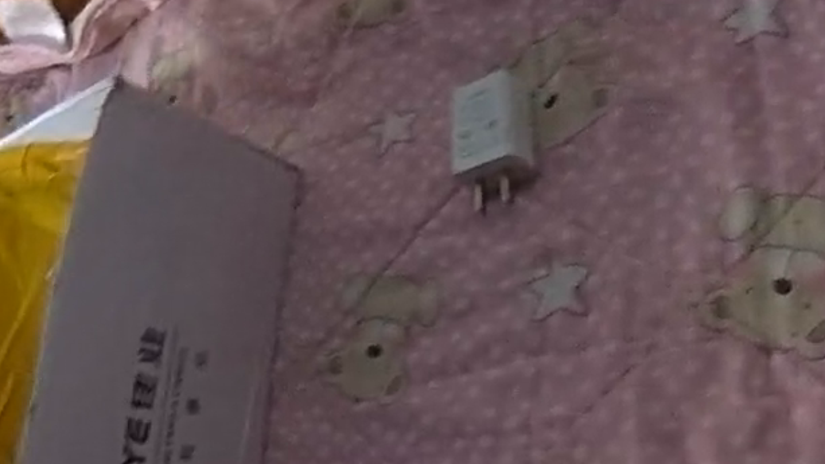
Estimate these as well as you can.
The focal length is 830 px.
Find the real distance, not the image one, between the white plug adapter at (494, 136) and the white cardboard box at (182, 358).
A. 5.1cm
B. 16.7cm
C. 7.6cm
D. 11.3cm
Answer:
B
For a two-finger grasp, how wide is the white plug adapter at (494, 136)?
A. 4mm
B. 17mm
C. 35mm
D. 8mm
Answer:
C
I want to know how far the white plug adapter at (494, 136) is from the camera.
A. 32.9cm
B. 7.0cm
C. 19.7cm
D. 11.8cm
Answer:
A
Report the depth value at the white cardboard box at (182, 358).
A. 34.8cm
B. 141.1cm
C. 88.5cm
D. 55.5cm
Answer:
A
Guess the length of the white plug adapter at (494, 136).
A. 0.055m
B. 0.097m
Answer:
A
